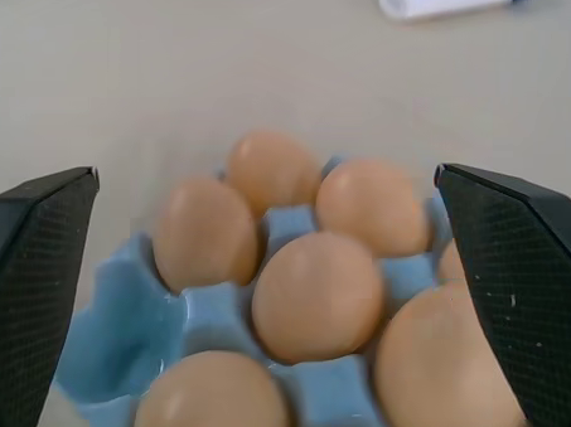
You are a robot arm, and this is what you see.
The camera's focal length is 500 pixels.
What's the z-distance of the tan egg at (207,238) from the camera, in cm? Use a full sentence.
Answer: The distance from the camera to the tan egg at (207,238) is 18.0 centimetres.
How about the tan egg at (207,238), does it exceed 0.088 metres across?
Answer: No.
